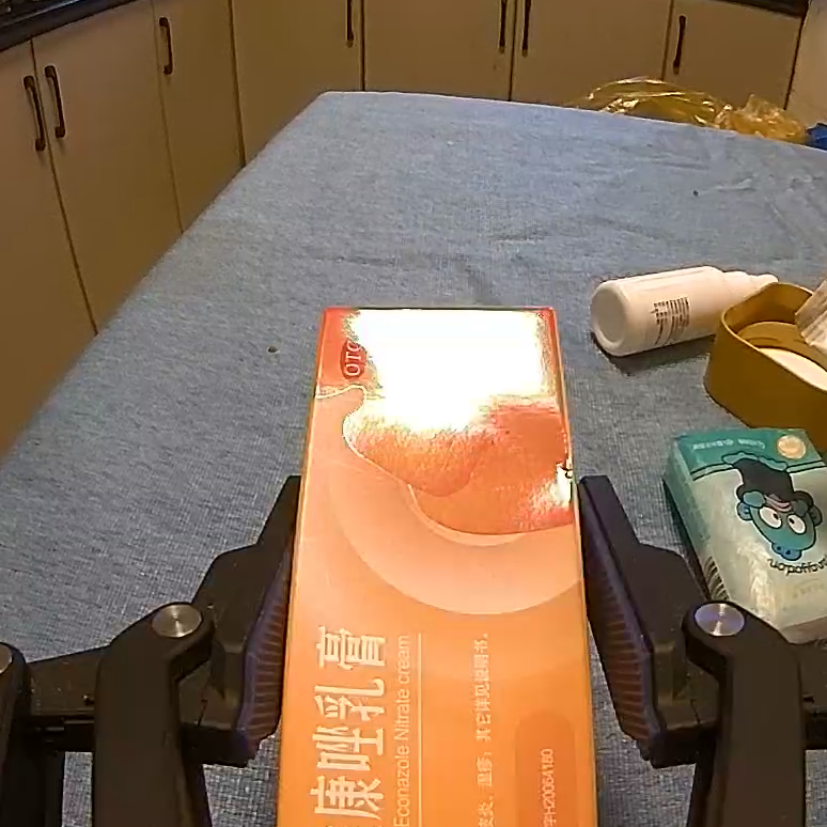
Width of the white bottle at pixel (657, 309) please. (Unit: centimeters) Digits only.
3
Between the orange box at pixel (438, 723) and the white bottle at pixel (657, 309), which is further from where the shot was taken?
white bottle
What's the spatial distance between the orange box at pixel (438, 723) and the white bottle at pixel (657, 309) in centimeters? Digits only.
20
